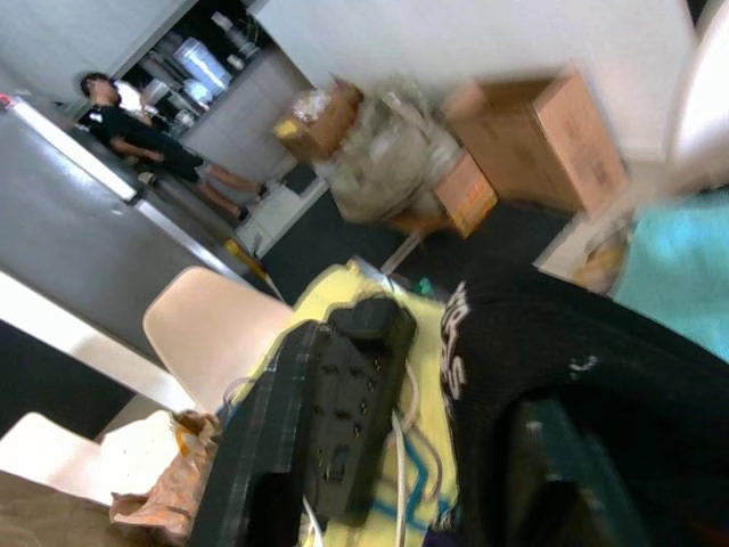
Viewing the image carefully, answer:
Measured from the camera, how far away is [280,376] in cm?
8.2

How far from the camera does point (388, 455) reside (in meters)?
0.395

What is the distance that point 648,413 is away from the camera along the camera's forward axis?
76 millimetres

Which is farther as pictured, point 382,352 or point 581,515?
point 382,352

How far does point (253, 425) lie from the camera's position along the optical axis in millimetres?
73

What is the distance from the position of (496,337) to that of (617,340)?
0.070ft

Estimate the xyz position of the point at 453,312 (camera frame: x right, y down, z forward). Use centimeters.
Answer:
(2.1, 1.0, 11.2)

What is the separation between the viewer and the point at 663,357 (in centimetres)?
8.1

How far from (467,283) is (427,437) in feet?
1.010

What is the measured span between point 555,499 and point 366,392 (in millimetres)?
344

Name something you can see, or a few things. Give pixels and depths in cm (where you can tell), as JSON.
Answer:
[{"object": "dark garment", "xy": [568, 365], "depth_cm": 7.7}, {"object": "person", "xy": [147, 143]}, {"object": "black power strip", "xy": [342, 398]}]

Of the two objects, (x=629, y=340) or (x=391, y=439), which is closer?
(x=629, y=340)

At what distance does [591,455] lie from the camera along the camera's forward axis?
6.8cm

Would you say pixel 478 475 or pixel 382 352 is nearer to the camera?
pixel 478 475

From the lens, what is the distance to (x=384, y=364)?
421mm

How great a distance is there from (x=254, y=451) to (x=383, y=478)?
1.153ft

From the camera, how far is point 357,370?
419 millimetres

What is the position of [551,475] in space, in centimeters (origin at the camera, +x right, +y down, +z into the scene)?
(2.6, 2.9, 6.6)
